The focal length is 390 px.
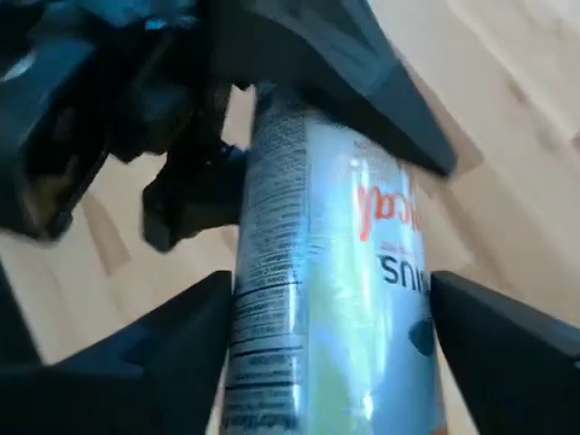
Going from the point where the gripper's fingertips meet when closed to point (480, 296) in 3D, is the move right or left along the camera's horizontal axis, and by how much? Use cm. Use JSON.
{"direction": "right", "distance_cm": 2.8}

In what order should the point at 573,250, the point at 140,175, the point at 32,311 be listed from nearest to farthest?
the point at 573,250, the point at 140,175, the point at 32,311

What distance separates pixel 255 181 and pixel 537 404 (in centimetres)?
8.3

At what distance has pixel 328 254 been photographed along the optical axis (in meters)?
0.092

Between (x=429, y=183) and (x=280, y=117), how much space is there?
0.578 feet

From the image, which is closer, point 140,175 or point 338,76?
point 338,76

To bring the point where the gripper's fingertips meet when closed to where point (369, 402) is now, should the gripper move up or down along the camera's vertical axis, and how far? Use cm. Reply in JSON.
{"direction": "down", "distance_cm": 1.9}

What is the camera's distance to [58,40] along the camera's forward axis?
9.7 centimetres

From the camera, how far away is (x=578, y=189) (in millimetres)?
235

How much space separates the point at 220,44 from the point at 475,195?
205mm

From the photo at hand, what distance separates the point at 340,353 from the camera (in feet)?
0.270

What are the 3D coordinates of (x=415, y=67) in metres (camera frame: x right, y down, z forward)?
(0.087, -0.105, 0.269)

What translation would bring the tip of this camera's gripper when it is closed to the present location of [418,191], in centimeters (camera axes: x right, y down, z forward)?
(7.5, -3.7, 15.6)

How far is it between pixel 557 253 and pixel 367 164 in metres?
0.200

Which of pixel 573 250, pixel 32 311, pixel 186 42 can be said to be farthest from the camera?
pixel 32 311

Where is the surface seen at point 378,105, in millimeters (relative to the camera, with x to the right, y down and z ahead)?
(24, -30, 104)

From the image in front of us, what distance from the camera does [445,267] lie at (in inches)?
10.17

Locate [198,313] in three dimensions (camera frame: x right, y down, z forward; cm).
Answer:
(-1.8, 1.9, 7.9)

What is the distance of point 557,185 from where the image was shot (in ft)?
0.783

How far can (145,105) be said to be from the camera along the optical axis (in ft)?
0.408

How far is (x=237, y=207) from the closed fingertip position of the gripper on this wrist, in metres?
0.068

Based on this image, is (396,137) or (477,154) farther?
(477,154)

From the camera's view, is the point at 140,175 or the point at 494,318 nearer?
the point at 494,318

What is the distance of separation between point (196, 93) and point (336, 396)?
0.355 ft

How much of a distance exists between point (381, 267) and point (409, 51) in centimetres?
23.0

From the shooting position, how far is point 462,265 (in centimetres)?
25.5

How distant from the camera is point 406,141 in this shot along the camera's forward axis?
0.107 m
